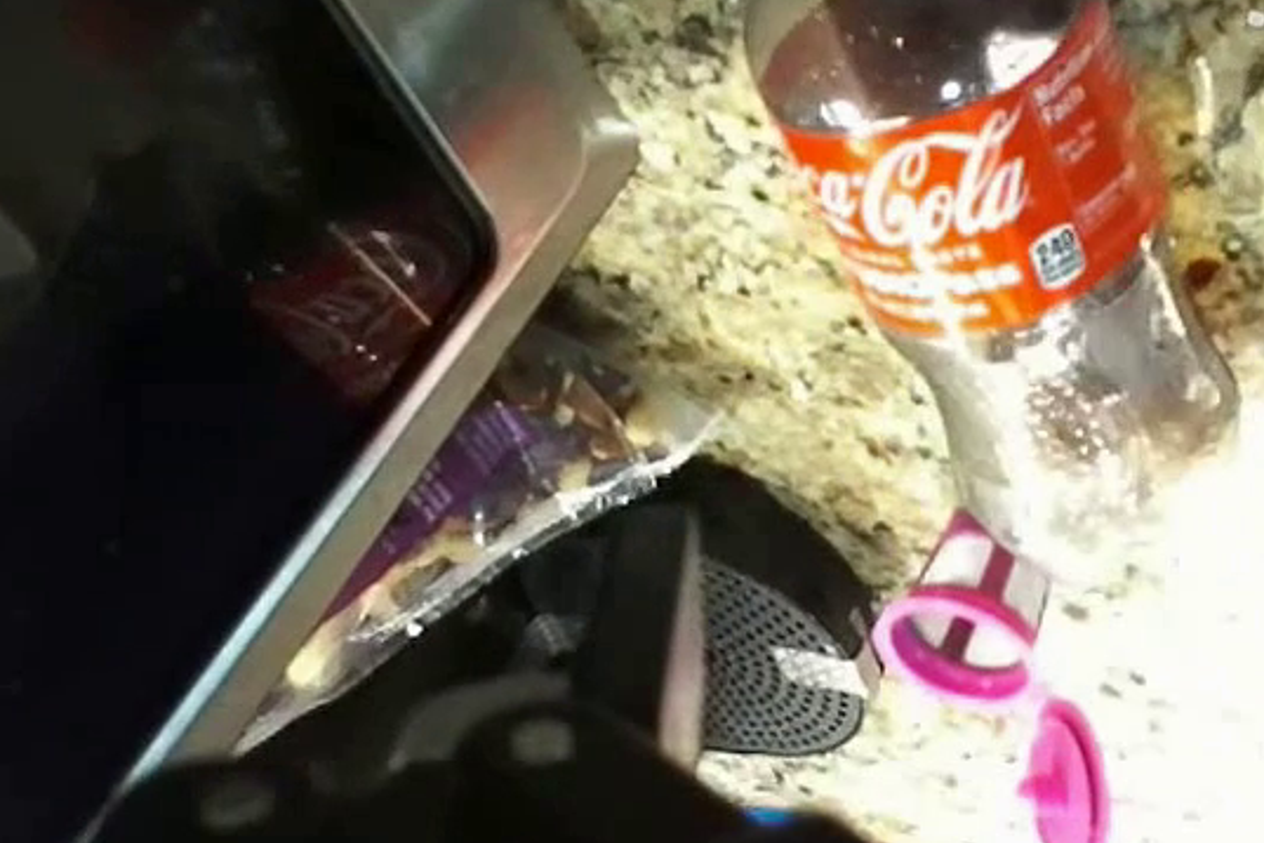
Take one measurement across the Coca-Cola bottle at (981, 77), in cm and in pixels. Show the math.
True size: about 6.8 cm
Edges: (793, 164), (1112, 18)
Size in the image = sqrt((1112 - 793)^2 + (164 - 18)^2) = 351 px
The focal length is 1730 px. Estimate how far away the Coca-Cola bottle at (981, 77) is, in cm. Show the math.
Distance from the camera = focal length * true size / size in the image = 1730 * 6.8 / 351 = 33.5 cm
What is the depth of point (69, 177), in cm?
30.4
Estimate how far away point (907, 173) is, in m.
0.330
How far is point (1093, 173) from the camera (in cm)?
34.0
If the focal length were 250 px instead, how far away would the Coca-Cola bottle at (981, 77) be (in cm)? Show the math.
Distance from the camera = focal length * true size / size in the image = 250 * 6.8 / 351 = 4.8 cm
